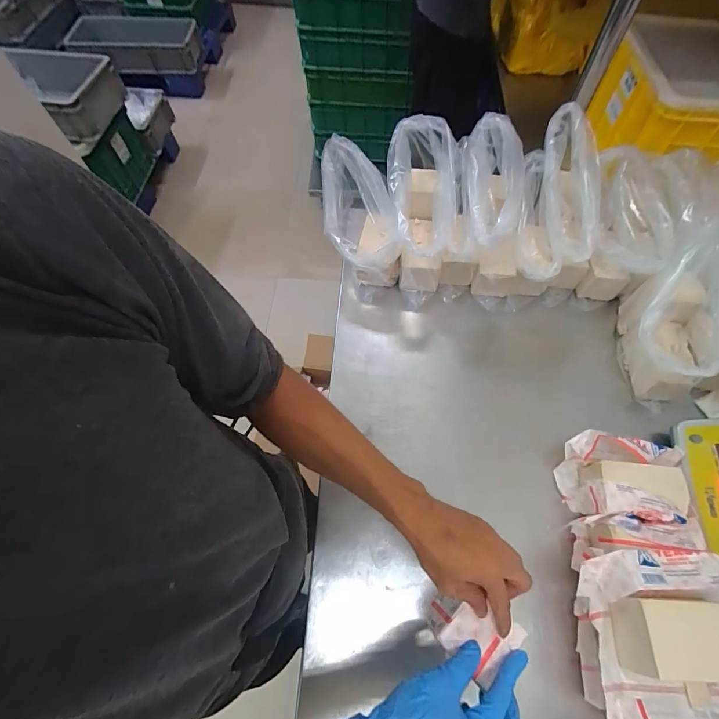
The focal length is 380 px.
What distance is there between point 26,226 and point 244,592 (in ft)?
1.033

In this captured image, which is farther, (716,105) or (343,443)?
(716,105)

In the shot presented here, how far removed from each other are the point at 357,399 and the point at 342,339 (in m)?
0.112

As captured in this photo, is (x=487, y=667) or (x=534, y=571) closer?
(x=487, y=667)

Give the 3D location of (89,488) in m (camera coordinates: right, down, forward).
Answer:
(-0.127, 0.062, 0.193)

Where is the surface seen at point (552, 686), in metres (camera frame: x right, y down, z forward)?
(0.244, 0.410, 0.449)

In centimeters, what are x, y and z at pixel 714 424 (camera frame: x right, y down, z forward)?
(52.5, 9.6, 50.7)

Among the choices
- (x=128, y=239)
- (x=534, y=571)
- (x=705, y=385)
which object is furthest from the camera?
(x=705, y=385)

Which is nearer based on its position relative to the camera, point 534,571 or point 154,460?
point 154,460

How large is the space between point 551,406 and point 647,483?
0.619 ft

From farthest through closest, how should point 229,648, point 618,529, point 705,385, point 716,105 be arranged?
point 716,105
point 705,385
point 618,529
point 229,648

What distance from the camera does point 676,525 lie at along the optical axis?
1.454 feet

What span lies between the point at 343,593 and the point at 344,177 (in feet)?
2.113

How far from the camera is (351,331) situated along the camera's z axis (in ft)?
2.178

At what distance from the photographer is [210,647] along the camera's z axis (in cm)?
30.3

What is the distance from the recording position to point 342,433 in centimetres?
39.5

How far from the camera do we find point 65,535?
18.6 cm

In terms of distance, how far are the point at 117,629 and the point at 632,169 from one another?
0.893 meters

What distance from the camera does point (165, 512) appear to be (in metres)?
0.232

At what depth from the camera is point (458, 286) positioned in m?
0.706

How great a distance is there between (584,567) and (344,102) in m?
1.996

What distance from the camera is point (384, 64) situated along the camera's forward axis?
165.2cm

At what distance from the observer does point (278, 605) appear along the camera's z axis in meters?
0.432
